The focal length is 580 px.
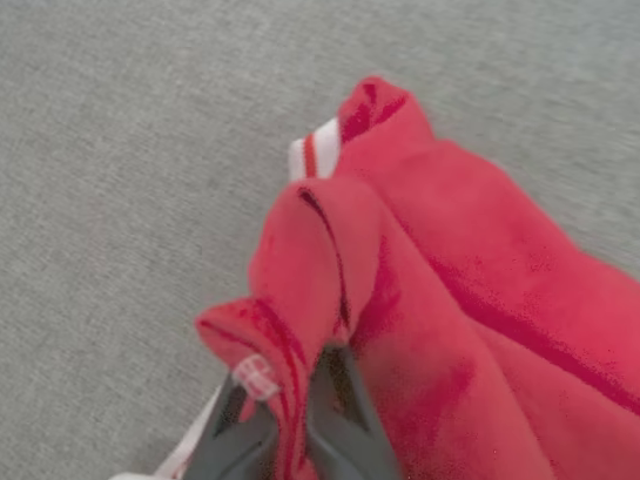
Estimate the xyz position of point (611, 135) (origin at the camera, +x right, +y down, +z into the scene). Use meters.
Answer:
(0.081, -0.029, 0.169)

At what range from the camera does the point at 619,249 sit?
0.531ft

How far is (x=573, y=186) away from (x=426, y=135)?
0.147 ft

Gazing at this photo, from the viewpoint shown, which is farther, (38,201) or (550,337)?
(38,201)

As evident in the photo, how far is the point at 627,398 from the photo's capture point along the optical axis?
0.469 ft

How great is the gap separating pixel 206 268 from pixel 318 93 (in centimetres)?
6.5

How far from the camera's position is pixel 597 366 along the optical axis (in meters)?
0.143

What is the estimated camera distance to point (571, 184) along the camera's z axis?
0.167 meters

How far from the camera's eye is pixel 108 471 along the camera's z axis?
0.169 m

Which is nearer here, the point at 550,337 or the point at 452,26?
the point at 550,337

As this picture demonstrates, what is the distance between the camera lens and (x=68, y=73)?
195 mm

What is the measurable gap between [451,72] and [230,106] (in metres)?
0.069

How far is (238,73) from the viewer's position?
0.614 feet

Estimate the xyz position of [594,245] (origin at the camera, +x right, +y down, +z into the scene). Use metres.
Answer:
(0.074, 0.002, 0.162)

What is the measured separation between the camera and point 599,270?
0.148m

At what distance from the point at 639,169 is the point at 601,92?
0.025 m
